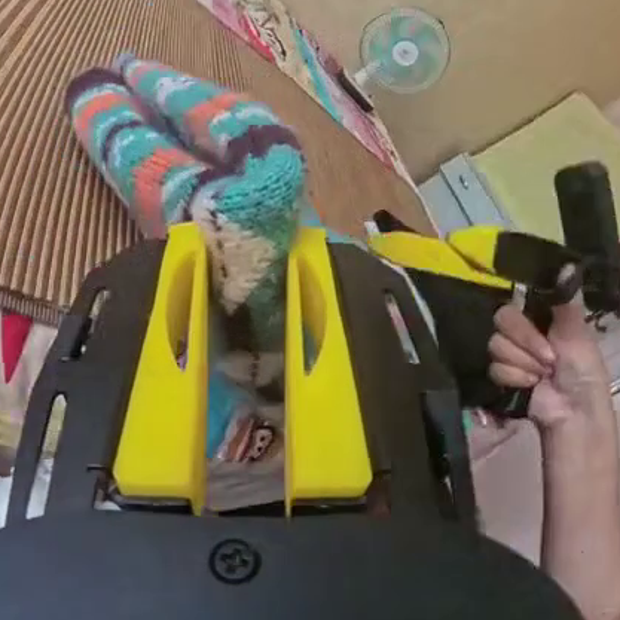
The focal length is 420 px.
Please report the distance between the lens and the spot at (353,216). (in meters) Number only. 1.019
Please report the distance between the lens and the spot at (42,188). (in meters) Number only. 0.318
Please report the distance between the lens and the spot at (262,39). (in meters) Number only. 1.216
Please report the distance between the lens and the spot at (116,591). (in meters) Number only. 0.046
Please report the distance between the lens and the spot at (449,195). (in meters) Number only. 2.737
